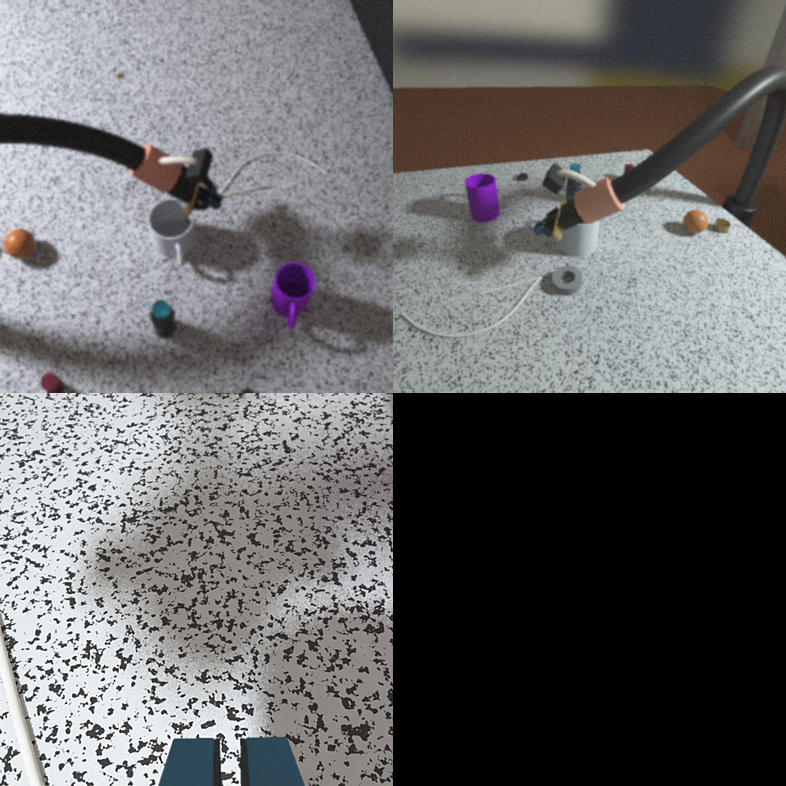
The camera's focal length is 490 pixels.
Q: the camera and point (202, 572) more than 17 cm apart?
Options: Yes | No
A: Yes
Q: the camera and point (210, 447) more than 15 cm apart?
Options: Yes | No
A: Yes
Q: the camera and point (284, 505) more than 40 cm apart?
Options: Yes | No
A: No
Q: the camera and point (159, 727) more than 8.2 cm apart?
Options: Yes | No
A: Yes
Q: the camera and point (191, 464) more than 10 cm apart?
Options: No | Yes
A: Yes
Q: the camera and point (197, 705) more than 40 cm apart?
Options: Yes | No
A: No
Q: Depth to point (250, 543), please.
Options: 24.7 cm | 15.7 cm
A: 24.7 cm
